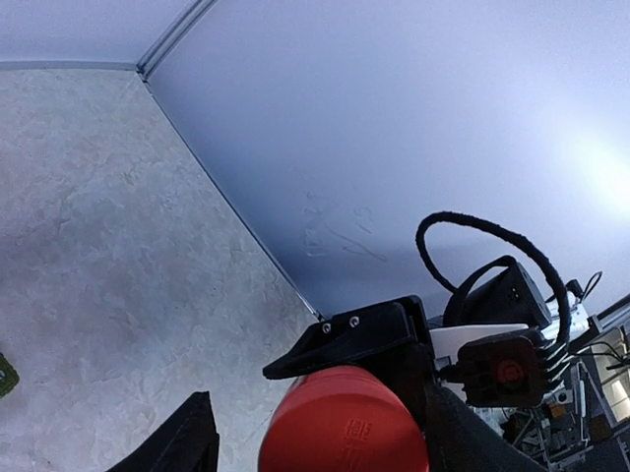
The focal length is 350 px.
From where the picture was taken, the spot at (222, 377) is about 0.393 metres away.
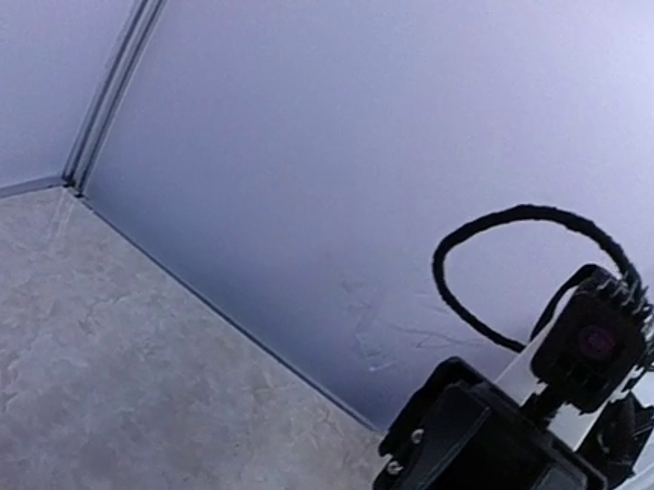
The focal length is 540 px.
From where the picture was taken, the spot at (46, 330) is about 0.476 metres away.
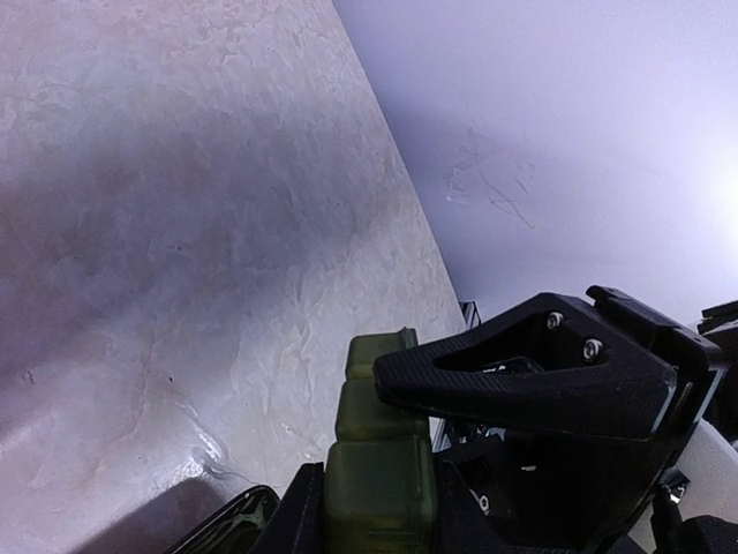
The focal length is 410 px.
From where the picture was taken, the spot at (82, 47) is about 0.162 metres away.
